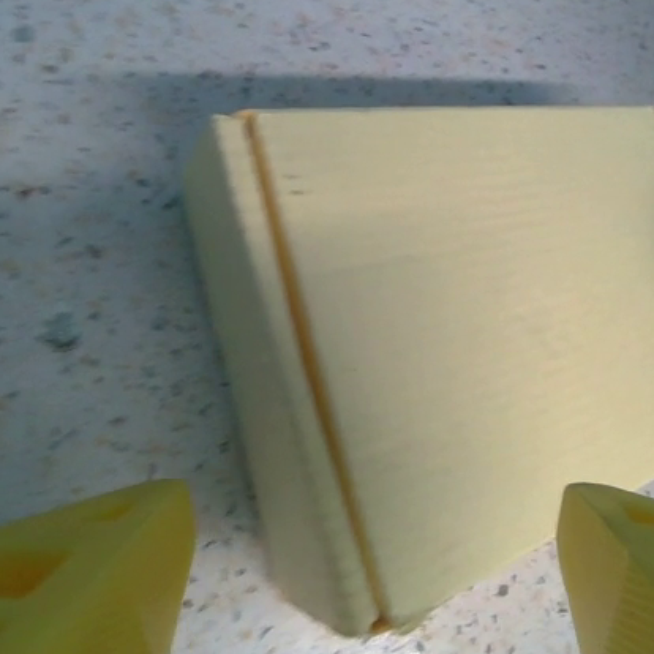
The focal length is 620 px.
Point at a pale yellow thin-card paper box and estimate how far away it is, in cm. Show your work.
Position in the image: (477, 313)
Edge pixels: (432, 109), (534, 546)
Apparent span = sqrt((534 - 432)^2 + (546 - 109)^2) = 449 px
Actual span ≈ 10.1 cm
Distance = focal length * actual span / apparent span = 620 * 10.1 / 449 = 13.9 cm
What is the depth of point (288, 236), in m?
0.12
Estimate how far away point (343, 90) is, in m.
0.19
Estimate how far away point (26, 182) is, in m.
0.14
